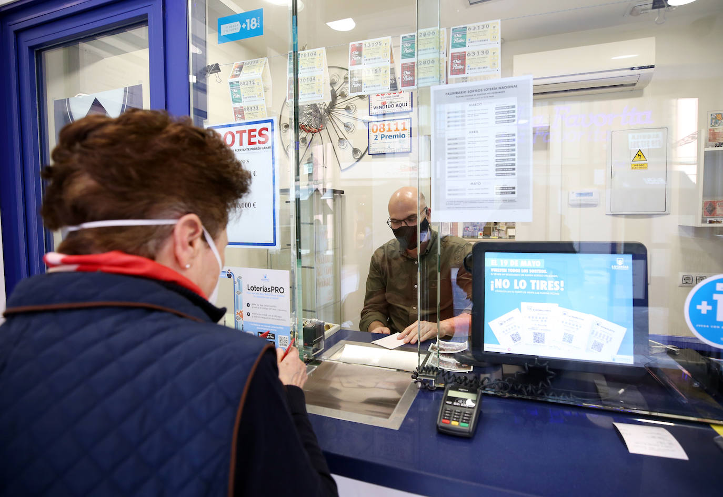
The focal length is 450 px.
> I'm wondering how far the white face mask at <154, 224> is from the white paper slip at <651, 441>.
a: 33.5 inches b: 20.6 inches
a: 33.5 inches
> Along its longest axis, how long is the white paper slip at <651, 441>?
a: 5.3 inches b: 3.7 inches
a: 5.3 inches
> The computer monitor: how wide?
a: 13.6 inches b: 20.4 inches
a: 13.6 inches
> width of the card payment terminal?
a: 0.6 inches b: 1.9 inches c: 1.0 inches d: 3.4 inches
d: 3.4 inches
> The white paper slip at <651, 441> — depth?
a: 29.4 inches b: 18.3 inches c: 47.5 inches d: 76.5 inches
a: 29.4 inches
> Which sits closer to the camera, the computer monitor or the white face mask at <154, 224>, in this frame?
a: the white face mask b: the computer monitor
a: the white face mask
